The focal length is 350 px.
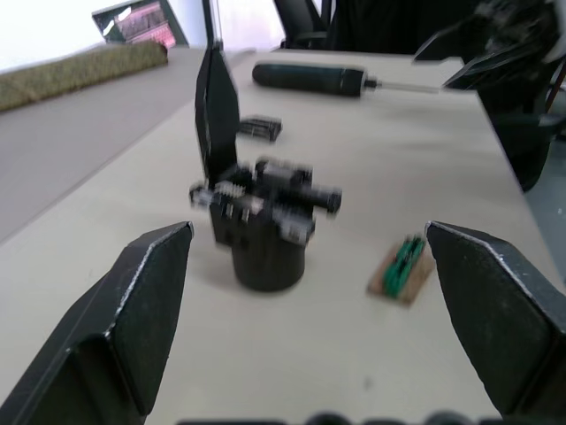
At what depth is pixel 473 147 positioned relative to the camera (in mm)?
360

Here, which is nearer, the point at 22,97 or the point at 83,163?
the point at 83,163

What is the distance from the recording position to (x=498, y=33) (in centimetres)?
29.1

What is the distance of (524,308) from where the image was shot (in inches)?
2.46

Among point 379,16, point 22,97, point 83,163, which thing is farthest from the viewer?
point 379,16

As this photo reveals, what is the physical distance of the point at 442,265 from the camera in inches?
3.58

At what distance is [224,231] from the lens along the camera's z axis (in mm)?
186

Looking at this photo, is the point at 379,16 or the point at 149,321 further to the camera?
the point at 379,16

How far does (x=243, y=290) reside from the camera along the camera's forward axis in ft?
0.73

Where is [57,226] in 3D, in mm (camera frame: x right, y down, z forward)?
(-185, 13, 283)

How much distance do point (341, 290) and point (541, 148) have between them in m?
0.92

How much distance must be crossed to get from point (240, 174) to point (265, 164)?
0.72 inches

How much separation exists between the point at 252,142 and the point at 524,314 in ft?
1.14

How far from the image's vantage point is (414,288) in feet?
0.71

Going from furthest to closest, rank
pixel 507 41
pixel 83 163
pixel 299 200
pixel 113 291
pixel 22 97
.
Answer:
pixel 22 97 → pixel 83 163 → pixel 507 41 → pixel 299 200 → pixel 113 291

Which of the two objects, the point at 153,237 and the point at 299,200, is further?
the point at 299,200

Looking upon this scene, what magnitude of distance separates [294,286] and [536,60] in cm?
27.0

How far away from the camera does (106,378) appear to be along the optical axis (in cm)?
6.0

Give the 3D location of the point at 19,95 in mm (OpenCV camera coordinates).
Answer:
(-372, -164, 489)

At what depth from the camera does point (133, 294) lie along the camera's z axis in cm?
6.4

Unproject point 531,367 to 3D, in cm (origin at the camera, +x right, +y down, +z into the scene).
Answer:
(4.4, 2.8, 6.1)

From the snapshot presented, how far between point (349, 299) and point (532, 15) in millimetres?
270

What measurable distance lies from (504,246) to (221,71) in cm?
14.7
